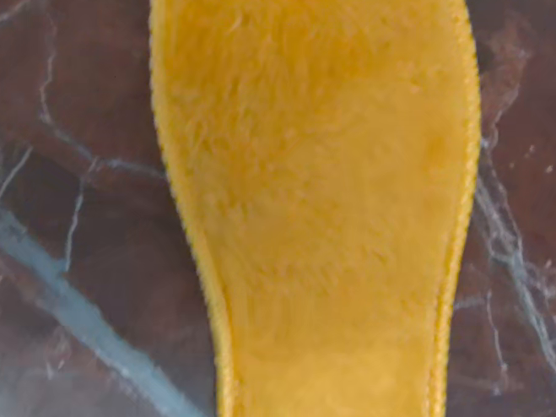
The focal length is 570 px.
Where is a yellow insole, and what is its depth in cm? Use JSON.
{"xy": [314, 46], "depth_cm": 13.3}
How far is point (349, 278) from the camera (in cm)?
13.7
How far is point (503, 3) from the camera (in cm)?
14.6
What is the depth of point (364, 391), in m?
0.139
